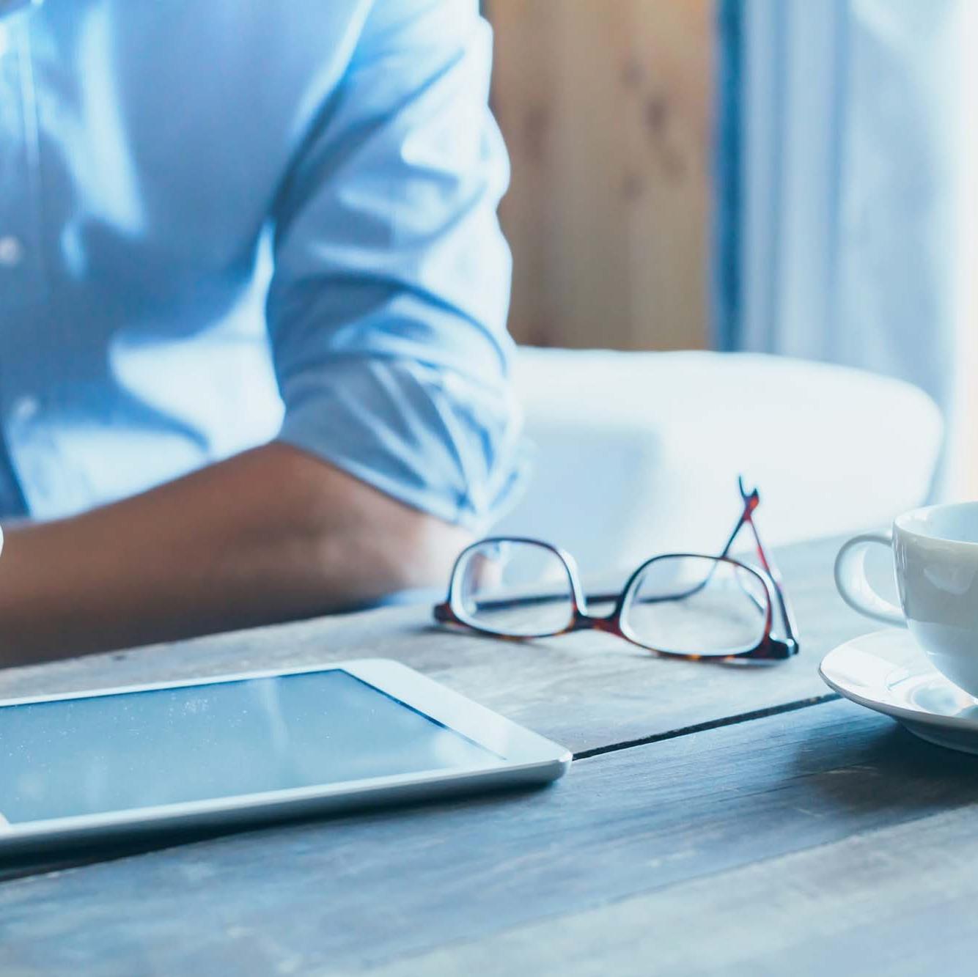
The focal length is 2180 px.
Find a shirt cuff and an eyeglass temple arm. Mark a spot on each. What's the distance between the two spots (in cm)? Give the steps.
Shirt cuff: at (412, 434), depth ~ 106.2 cm
Eyeglass temple arm: at (762, 555), depth ~ 84.8 cm
Gap in the image plane ~ 15.3 cm
Depth gap = 106.2 - 84.8 = 21.4 cm
Total distance = sqrt(gap in the image plane**2 + depth gap**2) = sqrt(15.3**2 + 21.4**2) = 26.3 cm
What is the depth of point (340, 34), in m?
1.085
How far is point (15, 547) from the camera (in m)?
1.021
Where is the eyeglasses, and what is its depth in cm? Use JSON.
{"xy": [640, 608], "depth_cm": 90.0}
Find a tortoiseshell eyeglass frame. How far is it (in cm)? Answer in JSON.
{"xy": [625, 596], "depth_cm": 84.7}
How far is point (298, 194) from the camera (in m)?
1.135
